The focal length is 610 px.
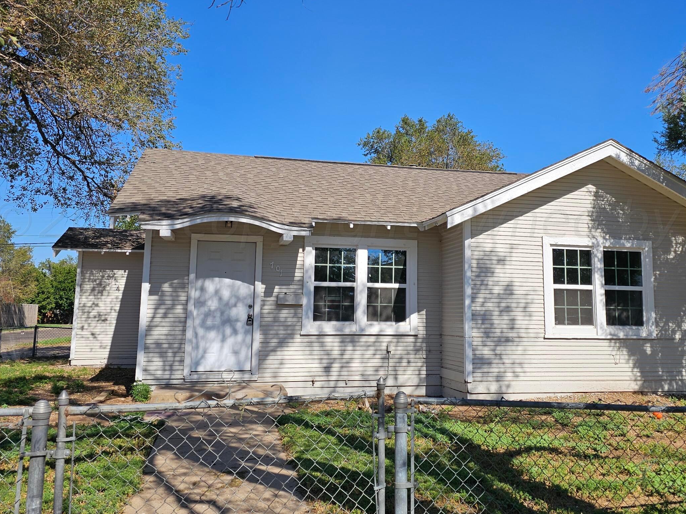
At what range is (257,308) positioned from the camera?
35.6 feet

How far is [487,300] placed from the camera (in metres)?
10.4

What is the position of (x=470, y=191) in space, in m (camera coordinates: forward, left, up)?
(13.78, -2.91, 1.49)

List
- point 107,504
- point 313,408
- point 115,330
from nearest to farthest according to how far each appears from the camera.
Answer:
point 107,504 < point 313,408 < point 115,330

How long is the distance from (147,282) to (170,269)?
1.39 ft

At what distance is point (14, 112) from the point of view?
12.6 meters

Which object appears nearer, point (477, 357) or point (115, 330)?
point (477, 357)

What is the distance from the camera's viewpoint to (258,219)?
10.2m

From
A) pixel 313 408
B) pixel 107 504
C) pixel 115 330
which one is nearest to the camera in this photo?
pixel 107 504

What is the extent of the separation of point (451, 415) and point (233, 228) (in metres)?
4.84

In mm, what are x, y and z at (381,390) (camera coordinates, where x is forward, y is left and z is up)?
(3693, -235, -788)

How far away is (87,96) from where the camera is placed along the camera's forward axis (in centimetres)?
1121

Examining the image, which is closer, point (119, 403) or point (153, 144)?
point (119, 403)

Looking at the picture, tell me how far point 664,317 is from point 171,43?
43.2ft

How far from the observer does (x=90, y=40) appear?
1175 centimetres

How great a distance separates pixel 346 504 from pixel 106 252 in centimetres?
1246

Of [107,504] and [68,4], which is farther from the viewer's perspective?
[68,4]

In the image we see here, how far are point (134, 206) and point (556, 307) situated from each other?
24.3 ft

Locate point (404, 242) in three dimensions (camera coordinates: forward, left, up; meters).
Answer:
(11.32, -1.14, 0.27)

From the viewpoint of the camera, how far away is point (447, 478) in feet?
19.3

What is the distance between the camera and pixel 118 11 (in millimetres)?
12953

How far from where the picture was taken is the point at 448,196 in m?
13.2

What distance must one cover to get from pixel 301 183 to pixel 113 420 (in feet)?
20.3
